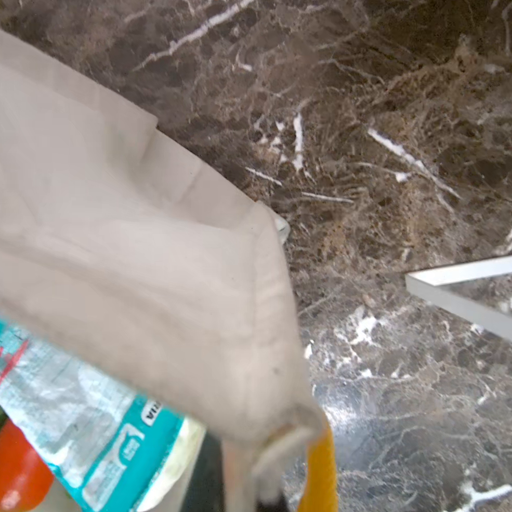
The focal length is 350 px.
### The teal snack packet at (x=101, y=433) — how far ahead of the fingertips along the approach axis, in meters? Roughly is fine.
around 0.04 meters

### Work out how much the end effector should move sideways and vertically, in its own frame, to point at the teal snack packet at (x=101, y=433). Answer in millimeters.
55 millimeters left and 48 millimeters down

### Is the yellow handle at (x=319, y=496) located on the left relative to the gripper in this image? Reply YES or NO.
NO

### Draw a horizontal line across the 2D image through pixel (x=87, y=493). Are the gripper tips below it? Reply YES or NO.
NO

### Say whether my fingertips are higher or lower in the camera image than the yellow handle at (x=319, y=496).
higher

